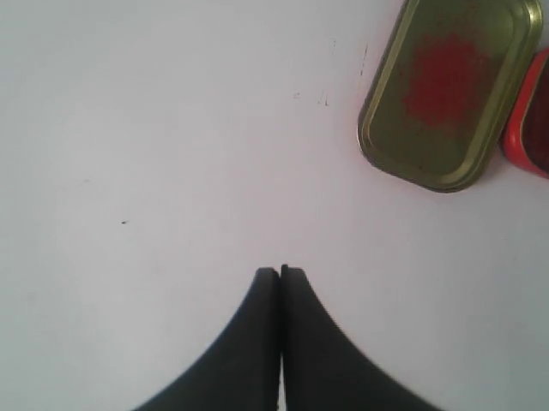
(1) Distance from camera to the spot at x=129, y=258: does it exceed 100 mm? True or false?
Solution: true
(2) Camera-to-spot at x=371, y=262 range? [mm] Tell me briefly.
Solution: The camera is 302 mm from the spot at x=371, y=262.
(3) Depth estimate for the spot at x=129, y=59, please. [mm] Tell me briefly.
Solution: It's roughly 277 mm from the lens.
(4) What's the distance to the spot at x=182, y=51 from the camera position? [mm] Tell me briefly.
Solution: Looks like 280 mm.
